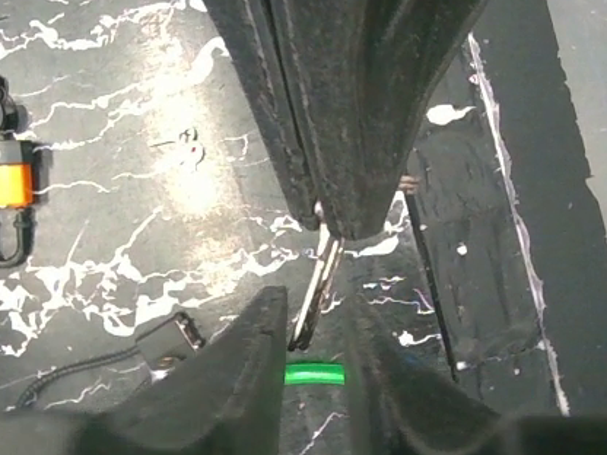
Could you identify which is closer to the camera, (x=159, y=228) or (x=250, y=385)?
(x=250, y=385)

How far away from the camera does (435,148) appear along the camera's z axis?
41.7cm

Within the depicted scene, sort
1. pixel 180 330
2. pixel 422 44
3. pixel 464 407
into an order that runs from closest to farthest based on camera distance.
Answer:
1. pixel 464 407
2. pixel 422 44
3. pixel 180 330

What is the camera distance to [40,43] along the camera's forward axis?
1.387 ft

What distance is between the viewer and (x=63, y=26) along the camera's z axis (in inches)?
16.61

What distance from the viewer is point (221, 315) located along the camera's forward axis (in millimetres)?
424

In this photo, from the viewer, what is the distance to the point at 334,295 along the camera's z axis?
42.0cm

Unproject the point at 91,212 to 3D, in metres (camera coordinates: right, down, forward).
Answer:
(-0.141, -0.010, 0.425)

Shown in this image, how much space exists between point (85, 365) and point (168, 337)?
6.7 cm

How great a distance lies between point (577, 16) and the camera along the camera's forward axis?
1.342ft

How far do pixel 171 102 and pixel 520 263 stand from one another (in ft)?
0.837

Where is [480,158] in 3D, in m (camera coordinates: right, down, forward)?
(0.118, -0.046, 0.415)

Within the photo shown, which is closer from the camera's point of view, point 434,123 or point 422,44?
point 422,44

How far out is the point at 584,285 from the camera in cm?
41.4

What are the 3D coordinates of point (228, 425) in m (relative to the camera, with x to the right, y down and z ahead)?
(-0.009, 0.023, 0.072)

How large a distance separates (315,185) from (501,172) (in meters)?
0.334

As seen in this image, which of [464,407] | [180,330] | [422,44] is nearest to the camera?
[464,407]

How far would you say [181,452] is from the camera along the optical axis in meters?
0.048

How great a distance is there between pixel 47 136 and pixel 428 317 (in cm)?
28.1

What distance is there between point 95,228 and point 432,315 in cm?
23.3

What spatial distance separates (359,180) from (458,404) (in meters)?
0.039

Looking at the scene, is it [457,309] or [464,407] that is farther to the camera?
[457,309]

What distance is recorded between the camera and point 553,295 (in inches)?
16.32
